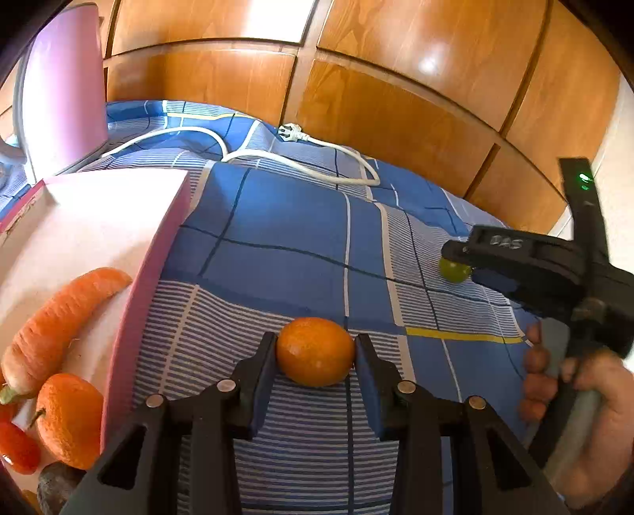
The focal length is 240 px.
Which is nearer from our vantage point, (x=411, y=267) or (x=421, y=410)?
(x=421, y=410)

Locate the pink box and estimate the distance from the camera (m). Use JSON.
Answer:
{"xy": [147, 273], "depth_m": 0.103}

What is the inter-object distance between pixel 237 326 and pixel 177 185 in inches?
4.43

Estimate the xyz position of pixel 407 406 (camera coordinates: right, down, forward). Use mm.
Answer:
(31, 43, 68)

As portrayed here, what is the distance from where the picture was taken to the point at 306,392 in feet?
0.37

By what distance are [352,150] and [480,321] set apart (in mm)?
297

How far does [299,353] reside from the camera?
10.3 centimetres

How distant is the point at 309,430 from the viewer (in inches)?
3.87

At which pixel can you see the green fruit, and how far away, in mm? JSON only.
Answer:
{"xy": [454, 271], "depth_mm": 200}

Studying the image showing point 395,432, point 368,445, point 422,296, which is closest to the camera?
point 395,432

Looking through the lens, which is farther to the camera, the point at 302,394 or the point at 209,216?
the point at 209,216

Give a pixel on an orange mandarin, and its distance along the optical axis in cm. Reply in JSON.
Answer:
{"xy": [315, 353], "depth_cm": 10.2}

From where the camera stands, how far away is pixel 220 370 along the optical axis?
0.11 metres

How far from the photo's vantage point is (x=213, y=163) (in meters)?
0.19

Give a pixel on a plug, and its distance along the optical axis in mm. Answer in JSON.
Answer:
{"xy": [293, 135], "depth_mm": 329}

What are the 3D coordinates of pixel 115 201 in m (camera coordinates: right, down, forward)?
(-0.168, -0.062, 0.147)

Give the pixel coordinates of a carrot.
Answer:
[56,321]

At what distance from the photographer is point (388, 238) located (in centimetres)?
21.9

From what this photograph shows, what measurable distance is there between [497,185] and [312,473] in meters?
0.58

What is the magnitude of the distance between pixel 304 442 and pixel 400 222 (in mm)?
221

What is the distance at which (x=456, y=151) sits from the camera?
35.3 cm

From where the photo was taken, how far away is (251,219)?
18.5cm
